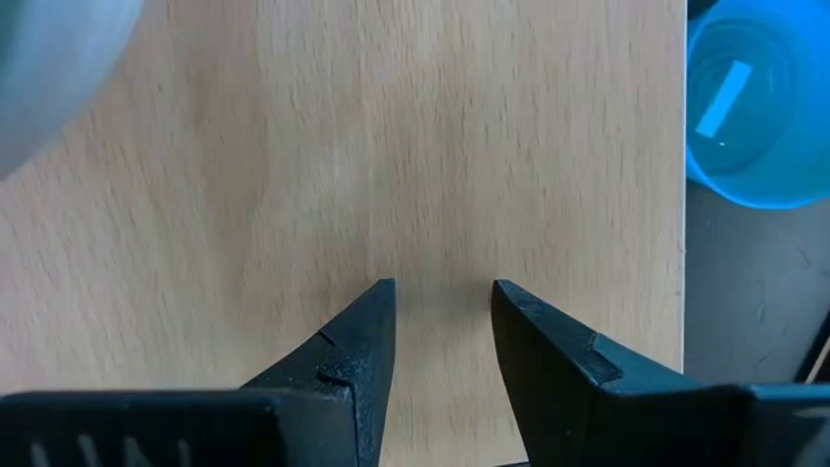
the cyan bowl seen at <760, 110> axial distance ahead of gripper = 0.164m.
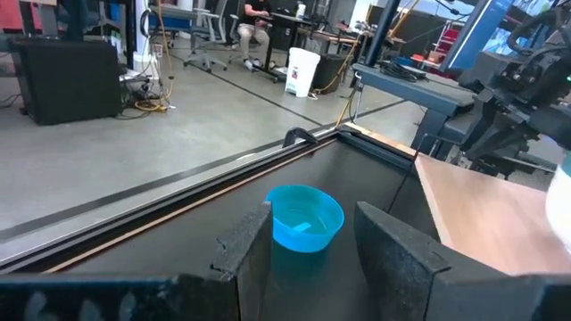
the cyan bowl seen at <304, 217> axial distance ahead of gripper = 0.317m.
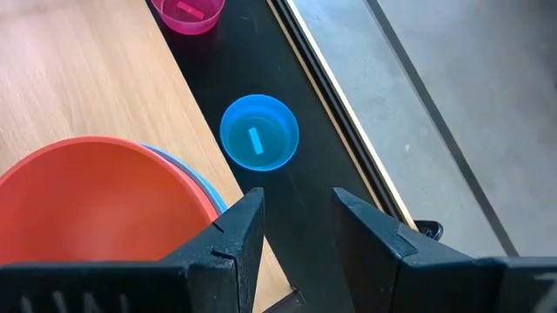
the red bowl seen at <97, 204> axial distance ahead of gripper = 0.067m.
